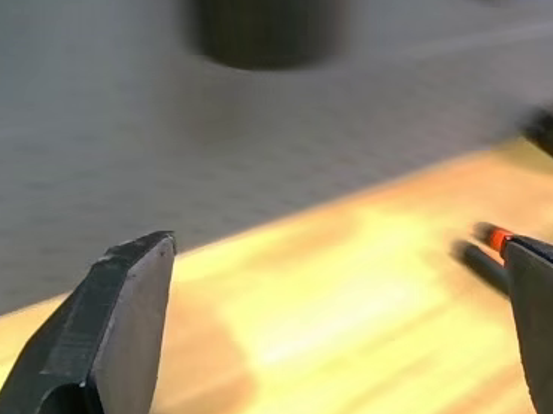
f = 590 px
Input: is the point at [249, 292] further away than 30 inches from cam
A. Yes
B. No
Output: B
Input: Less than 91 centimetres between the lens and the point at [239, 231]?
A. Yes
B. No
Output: A
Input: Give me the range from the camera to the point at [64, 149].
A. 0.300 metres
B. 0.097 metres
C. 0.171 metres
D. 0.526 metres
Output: A
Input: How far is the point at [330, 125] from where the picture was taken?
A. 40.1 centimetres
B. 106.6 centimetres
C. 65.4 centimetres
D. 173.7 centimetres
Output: A
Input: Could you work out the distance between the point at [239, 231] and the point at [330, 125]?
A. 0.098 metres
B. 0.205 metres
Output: A
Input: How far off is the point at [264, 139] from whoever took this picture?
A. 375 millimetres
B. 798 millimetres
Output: A
